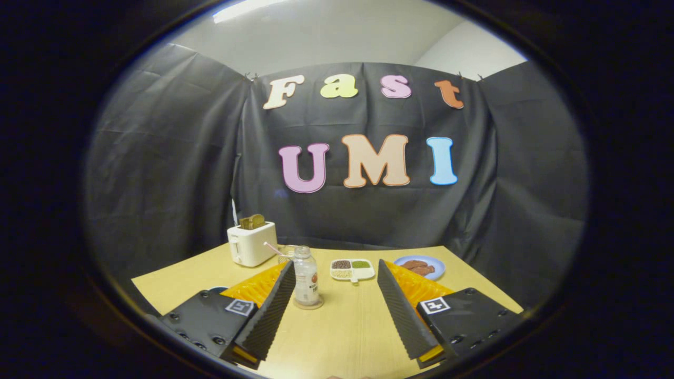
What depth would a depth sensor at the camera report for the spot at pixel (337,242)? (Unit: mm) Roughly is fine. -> 903
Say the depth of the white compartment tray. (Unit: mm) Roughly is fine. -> 517
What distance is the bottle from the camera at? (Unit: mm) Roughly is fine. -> 322
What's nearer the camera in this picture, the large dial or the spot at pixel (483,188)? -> Not visible
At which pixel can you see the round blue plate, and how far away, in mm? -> (437,265), 494 millimetres
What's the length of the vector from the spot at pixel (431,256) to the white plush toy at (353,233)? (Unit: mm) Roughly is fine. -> Not in view
